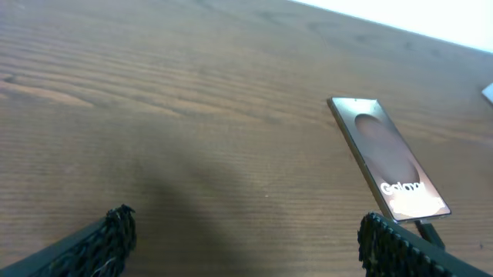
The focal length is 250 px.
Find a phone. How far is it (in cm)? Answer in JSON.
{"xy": [410, 200], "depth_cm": 24.6}
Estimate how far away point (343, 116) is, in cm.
29.6
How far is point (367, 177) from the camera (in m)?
0.256
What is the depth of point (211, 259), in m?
0.170
